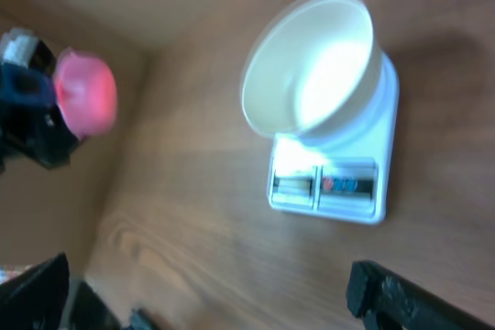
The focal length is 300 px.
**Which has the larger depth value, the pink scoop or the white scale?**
The white scale

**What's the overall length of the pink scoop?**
Around 7.6 centimeters

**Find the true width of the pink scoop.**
Around 5.2 centimeters

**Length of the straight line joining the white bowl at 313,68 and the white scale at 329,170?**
Around 13.8 centimeters

